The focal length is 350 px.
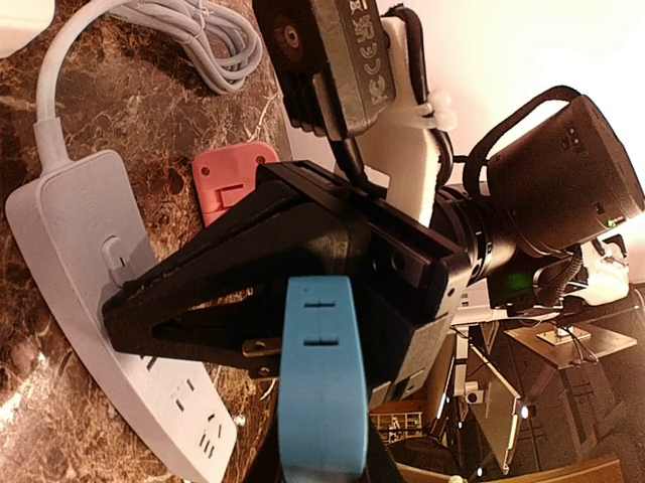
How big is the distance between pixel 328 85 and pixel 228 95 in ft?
0.733

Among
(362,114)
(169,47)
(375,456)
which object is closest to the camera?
(375,456)

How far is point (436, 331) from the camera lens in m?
0.102

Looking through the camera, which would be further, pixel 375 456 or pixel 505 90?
pixel 505 90

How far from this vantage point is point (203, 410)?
152 mm

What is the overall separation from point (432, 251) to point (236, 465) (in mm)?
237

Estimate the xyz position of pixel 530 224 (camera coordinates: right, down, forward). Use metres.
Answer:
(0.091, -0.007, 0.126)

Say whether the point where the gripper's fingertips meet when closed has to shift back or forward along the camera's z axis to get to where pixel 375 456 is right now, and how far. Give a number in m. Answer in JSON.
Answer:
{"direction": "back", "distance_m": 0.025}

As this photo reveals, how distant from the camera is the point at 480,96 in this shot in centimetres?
46.7

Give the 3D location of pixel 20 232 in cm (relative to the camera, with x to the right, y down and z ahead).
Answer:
(-9.6, -0.3, 8.4)

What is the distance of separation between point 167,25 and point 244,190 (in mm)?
111

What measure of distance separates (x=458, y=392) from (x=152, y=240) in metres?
0.828

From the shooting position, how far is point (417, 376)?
0.114 meters

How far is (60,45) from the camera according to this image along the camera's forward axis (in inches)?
3.22

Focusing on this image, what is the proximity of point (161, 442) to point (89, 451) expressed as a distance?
3.4cm

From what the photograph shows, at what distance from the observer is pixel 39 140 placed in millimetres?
86

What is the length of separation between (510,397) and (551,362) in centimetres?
11.7

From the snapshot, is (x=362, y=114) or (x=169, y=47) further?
(x=169, y=47)

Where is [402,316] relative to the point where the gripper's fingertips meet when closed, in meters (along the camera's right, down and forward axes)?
(0.024, -0.032, 0.006)

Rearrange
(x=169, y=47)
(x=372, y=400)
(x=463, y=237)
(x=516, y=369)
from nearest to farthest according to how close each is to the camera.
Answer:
(x=372, y=400)
(x=463, y=237)
(x=169, y=47)
(x=516, y=369)

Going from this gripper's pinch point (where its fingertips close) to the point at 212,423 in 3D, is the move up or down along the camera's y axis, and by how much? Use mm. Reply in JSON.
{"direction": "down", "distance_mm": 41}

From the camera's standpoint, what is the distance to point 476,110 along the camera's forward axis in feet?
1.580

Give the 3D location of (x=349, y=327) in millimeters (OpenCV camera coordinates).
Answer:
(8, 19, 74)

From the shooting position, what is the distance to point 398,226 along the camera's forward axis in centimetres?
11.1

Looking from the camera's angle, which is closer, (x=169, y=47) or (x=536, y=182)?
(x=536, y=182)

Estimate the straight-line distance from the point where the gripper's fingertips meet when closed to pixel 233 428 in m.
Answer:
0.117

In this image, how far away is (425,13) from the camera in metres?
0.406
